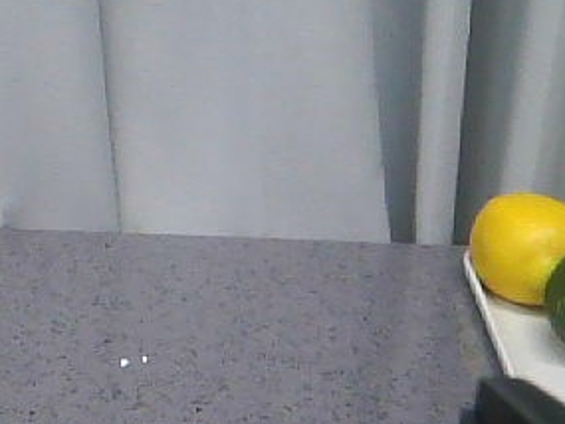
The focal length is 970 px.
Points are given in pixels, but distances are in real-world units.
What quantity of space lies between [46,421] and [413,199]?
0.33 metres

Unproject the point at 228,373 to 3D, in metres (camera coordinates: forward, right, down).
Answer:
(0.510, -0.028, 0.085)

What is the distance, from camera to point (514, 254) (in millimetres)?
578

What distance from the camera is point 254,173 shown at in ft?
2.19

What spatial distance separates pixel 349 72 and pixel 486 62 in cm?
9.7

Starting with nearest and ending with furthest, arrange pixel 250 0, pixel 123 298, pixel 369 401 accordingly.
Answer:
pixel 369 401
pixel 123 298
pixel 250 0

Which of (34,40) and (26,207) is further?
(26,207)

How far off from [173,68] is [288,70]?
2.98 inches

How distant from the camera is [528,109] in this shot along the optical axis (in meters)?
0.68

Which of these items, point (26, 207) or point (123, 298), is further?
point (26, 207)

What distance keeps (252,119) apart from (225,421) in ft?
0.81

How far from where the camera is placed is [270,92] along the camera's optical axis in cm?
64.7

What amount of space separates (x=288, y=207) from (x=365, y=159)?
6.2 cm

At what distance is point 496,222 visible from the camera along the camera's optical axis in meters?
0.60

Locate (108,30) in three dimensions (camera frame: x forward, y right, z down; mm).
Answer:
(627, -114, -118)

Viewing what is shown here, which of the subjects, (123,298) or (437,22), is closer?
(123,298)

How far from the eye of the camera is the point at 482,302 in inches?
22.58

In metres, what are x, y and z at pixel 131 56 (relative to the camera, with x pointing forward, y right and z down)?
(0.634, -0.099, -0.103)

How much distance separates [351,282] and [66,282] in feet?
0.59

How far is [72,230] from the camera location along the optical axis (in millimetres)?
677

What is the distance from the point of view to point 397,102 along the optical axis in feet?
2.18

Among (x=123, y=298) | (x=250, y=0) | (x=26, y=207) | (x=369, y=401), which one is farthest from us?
(x=26, y=207)

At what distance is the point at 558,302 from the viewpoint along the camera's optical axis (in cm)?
52.2
